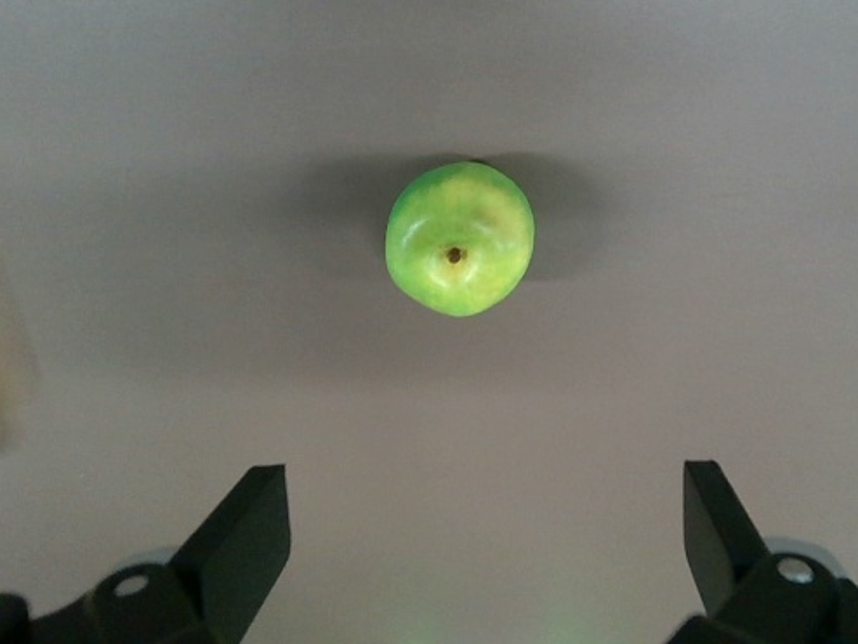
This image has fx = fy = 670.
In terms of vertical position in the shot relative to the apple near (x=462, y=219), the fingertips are further down.
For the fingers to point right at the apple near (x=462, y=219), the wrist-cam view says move up.
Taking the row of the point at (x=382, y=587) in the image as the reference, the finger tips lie above it.
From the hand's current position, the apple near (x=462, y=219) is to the left.
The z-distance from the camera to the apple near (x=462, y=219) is 0.338 m.
